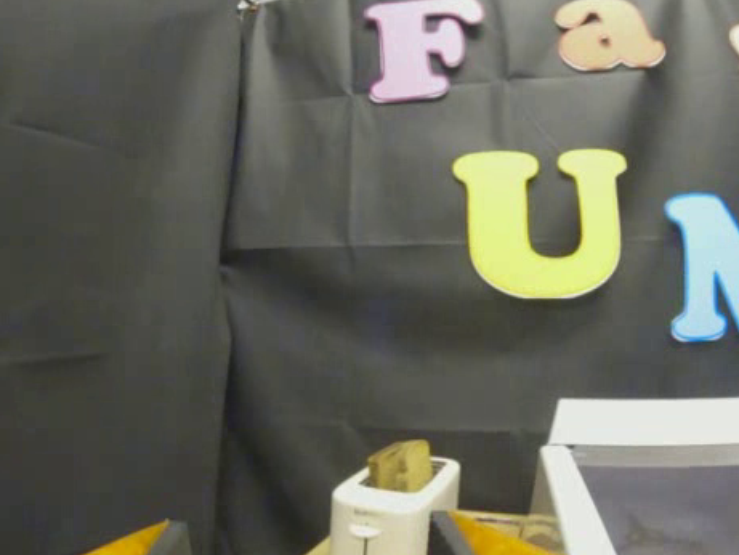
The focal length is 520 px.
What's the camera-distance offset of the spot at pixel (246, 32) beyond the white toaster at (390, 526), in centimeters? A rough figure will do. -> 69
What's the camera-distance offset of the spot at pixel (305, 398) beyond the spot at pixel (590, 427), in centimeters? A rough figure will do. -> 42
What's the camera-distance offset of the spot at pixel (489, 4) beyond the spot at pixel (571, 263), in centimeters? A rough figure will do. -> 18
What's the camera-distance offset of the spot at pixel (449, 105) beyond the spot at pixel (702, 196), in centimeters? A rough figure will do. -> 19
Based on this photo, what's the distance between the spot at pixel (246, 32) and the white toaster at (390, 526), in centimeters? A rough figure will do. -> 135
